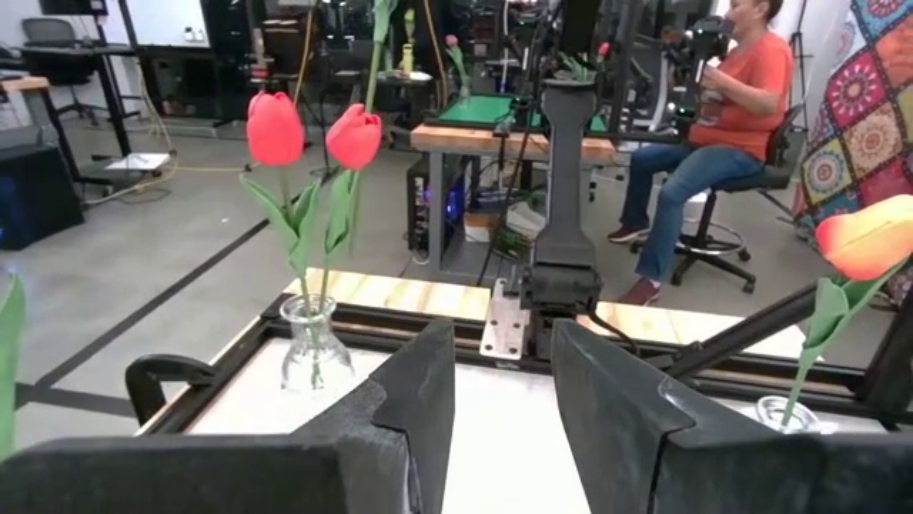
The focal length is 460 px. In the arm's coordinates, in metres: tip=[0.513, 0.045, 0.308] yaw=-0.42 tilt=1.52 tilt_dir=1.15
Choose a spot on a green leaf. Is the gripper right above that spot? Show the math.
Green leaf: pixel (14, 304)
Going straight down, the gripper lands: below the image
Error right in the image ≈ -0.183 m
Error up in the image ≈ 0.064 m
Image right, in the arm's axes = (cos(yaw), sin(yaw)) = (cos(-0.42), sin(-0.42)) = (0.913, -0.408)
Image up, in the arm's axes = (-sin(yaw), cos(yaw)) = (0.408, 0.913)
Move = error right · image right + error up · image up = -0.183 · (0.913, -0.408) + 0.064 · (0.408, 0.913) = (-0.141, 0.133) m
Target = tip + move = (0.513, 0.045) + (-0.141, 0.133) = (0.372, 0.178) m
Distance to move = √((-0.141)² + 0.133²) = 0.194 m
Lined up (within 0.02 m)? 0.194 ≥ 0.02, so no
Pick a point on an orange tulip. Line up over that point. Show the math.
Orange tulip: pixel (866, 236)
Going straight down, the gripper lands: below the image
Error right in the image ≈ 0.181 m
Error up in the image ≈ 0.110 m
Image right, in the arm's axes = (cos(yaw), sin(yaw)) = (cos(-0.42), sin(-0.42)) = (0.913, -0.408)
Image up, in the arm's axes = (-sin(yaw), cos(yaw)) = (0.408, 0.913)
Move = error right · image right + error up · image up = 0.181 · (0.913, -0.408) + 0.110 · (0.408, 0.913) = (0.210, 0.027) m
Target = tip + move = (0.513, 0.045) + (0.210, 0.027) = (0.723, 0.072) m
Distance to move = √(0.210² + 0.027²) = 0.212 m
Lined up before the move (within 0.02 m)? 0.212 ≥ 0.02, so no
